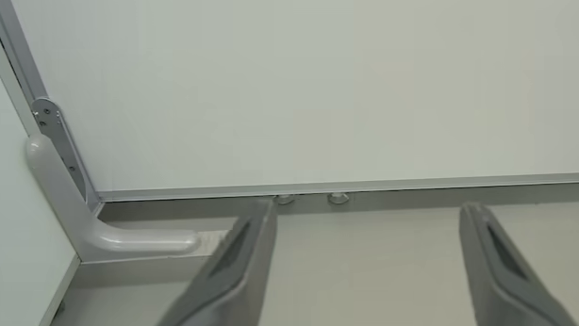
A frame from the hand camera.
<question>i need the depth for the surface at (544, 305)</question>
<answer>Around 70 millimetres.</answer>
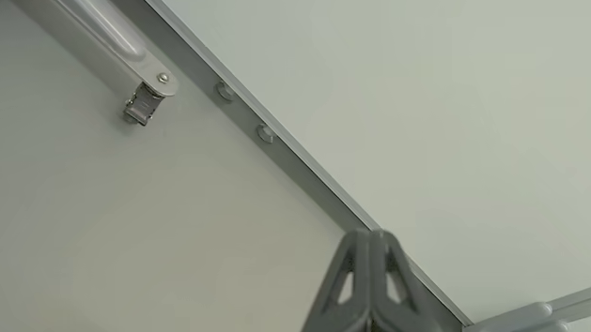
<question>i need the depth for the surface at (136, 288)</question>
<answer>Around 539 millimetres.</answer>
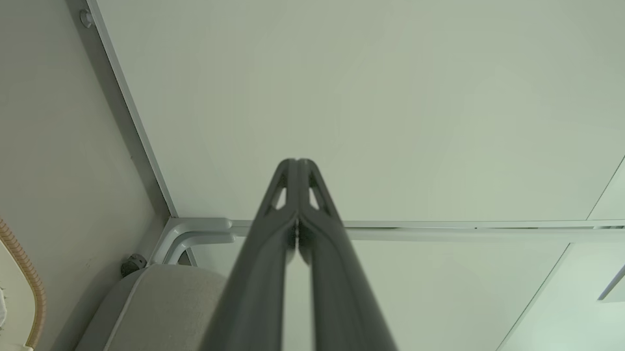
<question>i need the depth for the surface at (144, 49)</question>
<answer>Around 595 millimetres.</answer>
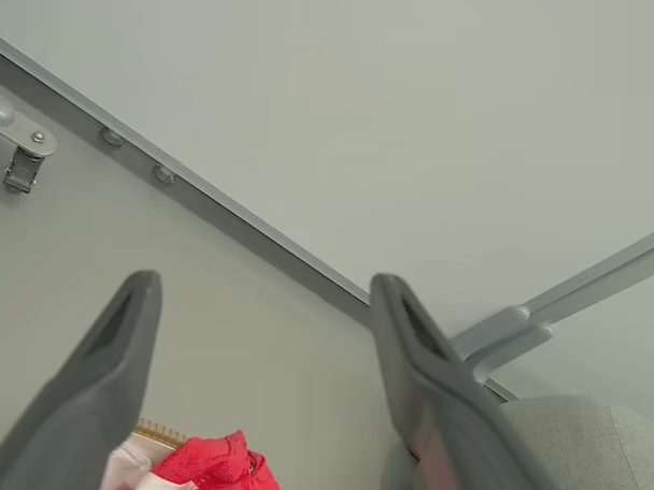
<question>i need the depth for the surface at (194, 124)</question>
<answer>Around 682 millimetres.</answer>
